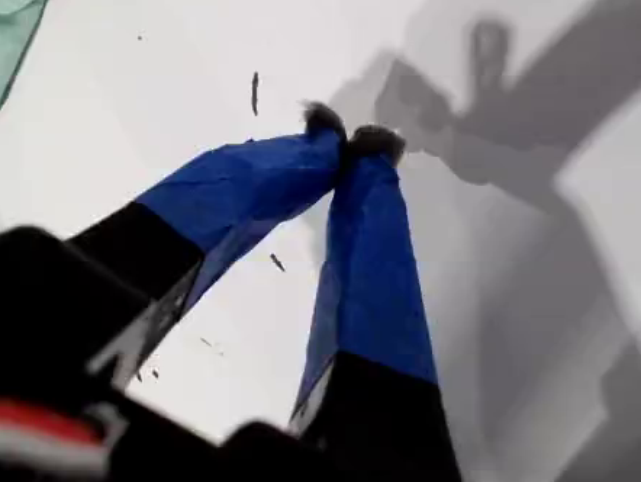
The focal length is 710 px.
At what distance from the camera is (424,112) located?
0.19 m

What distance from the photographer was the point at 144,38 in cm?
24.5

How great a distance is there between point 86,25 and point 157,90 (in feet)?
0.14

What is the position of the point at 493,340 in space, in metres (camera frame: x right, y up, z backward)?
(0.047, -0.027, -0.194)

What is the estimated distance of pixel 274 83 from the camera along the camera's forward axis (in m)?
0.21

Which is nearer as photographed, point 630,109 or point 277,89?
point 630,109

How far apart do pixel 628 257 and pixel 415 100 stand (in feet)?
0.22

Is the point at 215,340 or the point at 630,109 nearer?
the point at 630,109

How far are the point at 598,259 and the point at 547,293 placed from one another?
0.02 meters

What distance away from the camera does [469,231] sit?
0.19m

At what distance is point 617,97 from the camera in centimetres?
15.7

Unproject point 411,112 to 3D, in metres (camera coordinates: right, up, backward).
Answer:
(0.024, 0.035, -0.190)

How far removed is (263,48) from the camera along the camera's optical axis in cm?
21.4

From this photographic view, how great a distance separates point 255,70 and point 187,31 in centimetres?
3.1

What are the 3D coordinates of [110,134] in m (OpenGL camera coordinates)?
(-0.079, 0.040, -0.271)

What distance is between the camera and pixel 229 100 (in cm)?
22.9

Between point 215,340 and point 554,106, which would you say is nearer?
point 554,106

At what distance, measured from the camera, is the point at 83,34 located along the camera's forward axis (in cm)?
26.4

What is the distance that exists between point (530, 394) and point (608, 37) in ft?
0.31

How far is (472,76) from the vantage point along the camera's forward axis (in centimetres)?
17.7

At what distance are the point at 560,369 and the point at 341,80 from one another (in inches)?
3.86
